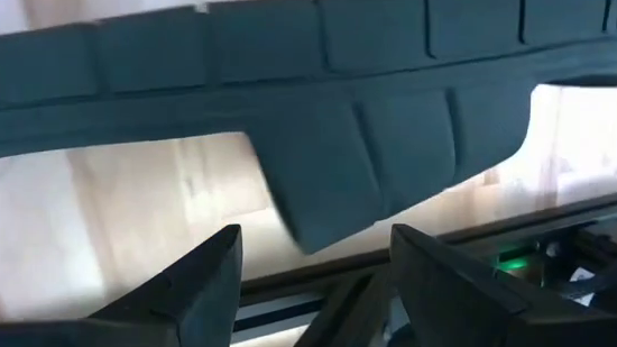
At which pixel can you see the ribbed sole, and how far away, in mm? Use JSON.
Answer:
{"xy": [270, 100], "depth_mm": 81}

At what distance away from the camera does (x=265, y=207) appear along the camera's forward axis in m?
0.18

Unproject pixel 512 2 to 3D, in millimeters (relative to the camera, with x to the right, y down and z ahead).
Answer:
(45, -38, 83)

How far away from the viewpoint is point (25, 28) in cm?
13.5

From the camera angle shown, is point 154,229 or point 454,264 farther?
point 154,229

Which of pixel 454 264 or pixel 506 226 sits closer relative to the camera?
pixel 454 264

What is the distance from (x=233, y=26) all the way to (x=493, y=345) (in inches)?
3.10

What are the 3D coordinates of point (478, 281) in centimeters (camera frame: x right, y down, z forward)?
(3.3, 2.1, 7.2)

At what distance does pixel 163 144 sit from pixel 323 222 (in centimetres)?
9.8

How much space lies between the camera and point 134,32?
7.5 centimetres

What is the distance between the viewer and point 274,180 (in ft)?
0.29

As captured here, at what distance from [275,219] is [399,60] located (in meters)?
0.12

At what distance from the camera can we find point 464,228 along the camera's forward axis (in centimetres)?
21.5

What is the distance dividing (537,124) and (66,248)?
0.25m

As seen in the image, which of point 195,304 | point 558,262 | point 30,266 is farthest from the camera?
point 558,262

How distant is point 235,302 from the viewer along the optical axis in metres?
0.09

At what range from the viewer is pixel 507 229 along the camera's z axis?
8.43 inches

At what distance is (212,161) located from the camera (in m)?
0.17
